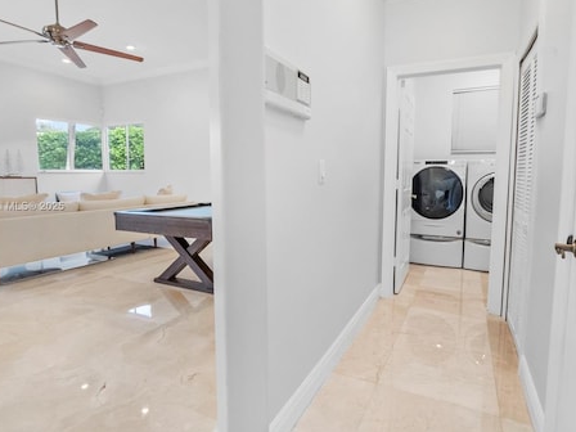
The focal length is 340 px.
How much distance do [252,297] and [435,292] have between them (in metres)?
2.56

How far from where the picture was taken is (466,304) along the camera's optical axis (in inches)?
114

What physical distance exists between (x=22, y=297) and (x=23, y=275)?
2.63 feet

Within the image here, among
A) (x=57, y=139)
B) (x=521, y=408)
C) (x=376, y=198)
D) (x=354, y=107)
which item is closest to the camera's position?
(x=521, y=408)

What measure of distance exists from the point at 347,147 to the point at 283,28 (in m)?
0.92

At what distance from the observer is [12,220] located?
3.41 m

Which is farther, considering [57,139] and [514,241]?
[57,139]

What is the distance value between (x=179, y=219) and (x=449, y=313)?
2334 mm

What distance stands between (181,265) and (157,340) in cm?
121

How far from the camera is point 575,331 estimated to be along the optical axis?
108 cm

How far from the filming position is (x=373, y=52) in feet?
8.31

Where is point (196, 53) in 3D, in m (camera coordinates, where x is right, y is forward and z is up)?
(-1.44, 5.48, 2.60)

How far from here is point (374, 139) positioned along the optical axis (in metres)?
2.69

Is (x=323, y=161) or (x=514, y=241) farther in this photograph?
(x=514, y=241)

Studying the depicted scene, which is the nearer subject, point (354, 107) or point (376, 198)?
point (354, 107)

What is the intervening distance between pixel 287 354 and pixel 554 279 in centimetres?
116

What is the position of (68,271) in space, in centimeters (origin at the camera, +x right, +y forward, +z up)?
(-240, 397, -61)

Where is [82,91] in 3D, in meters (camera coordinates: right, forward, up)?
(-4.02, 6.99, 2.46)

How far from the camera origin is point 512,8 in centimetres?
241

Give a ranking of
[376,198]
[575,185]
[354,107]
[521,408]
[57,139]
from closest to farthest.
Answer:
1. [575,185]
2. [521,408]
3. [354,107]
4. [376,198]
5. [57,139]

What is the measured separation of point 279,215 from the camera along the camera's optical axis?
54.0 inches

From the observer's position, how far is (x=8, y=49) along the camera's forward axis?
5.51m

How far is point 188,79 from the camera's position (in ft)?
20.2
